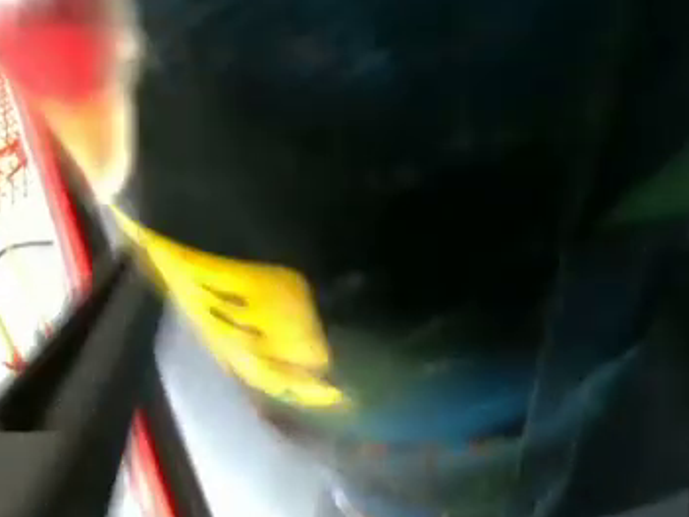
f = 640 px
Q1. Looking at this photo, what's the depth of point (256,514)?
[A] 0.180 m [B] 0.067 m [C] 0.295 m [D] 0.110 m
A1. [A]

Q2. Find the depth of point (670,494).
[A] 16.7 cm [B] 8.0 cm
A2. [A]

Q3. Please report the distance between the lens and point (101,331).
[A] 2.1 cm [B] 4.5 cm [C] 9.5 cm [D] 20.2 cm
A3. [C]

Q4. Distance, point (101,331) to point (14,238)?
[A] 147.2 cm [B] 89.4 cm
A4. [A]

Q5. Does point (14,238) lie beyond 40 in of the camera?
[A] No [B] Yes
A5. [B]

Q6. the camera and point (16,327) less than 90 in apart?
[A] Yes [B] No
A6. [A]

